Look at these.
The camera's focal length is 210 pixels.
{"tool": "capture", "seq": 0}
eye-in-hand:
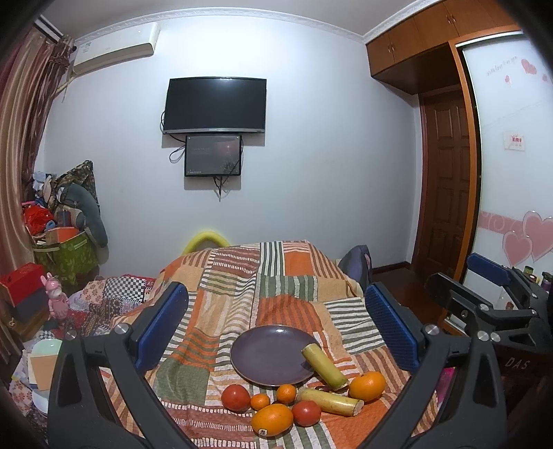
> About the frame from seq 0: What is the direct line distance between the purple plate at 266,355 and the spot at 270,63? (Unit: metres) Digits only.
1.80
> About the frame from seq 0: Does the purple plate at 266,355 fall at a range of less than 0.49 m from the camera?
Yes.
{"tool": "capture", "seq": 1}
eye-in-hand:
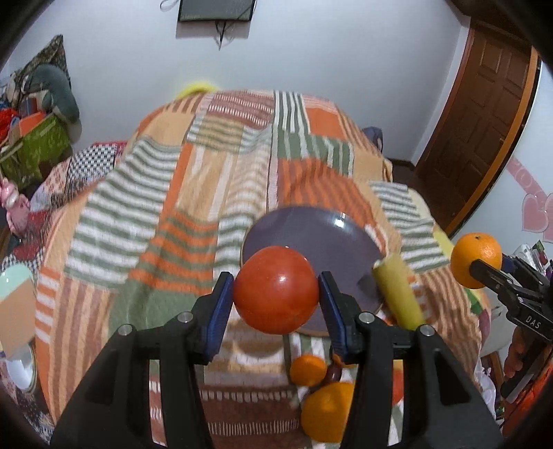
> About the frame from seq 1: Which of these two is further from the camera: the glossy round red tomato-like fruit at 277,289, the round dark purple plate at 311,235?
round dark purple plate
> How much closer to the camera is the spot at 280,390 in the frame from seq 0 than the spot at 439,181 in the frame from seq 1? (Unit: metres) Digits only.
1.31
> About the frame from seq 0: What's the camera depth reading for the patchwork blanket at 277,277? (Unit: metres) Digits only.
0.73
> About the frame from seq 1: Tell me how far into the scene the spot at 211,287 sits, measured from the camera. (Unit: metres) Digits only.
0.22
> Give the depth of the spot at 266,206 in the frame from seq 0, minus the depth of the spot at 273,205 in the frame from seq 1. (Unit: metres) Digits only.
1.25
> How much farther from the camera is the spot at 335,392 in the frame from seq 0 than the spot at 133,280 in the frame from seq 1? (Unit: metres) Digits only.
0.10
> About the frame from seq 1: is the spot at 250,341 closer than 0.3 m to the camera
Yes.
